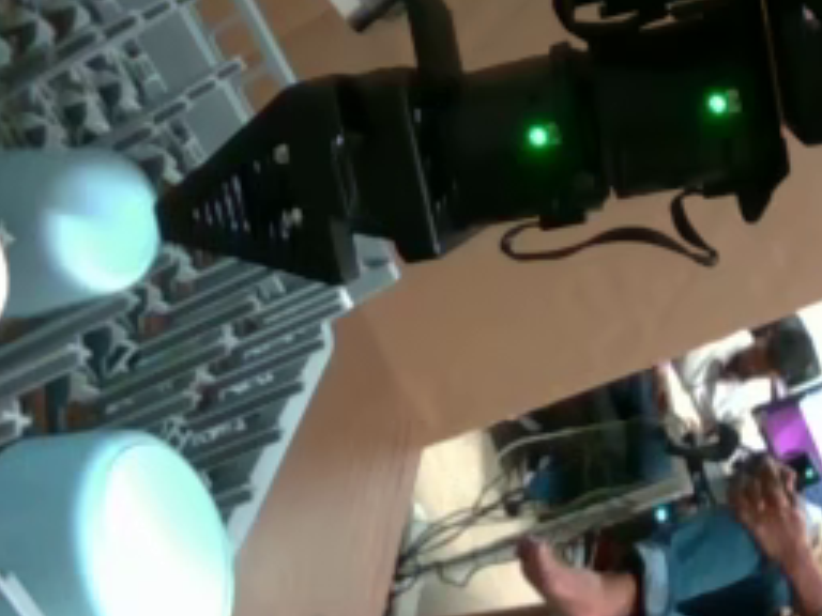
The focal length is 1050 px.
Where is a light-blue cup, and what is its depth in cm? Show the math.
Position in the image: (69, 200)
Edges: (37, 153), (77, 298)
Size in the image = sqrt((77 - 37)^2 + (298 - 153)^2) = 150 px
Actual size: about 6.0 cm
Depth = focal length * actual size / size in the image = 1050 * 6.0 / 150 = 42.0 cm
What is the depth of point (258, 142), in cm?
34.8
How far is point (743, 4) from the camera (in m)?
0.326
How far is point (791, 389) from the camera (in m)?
2.972
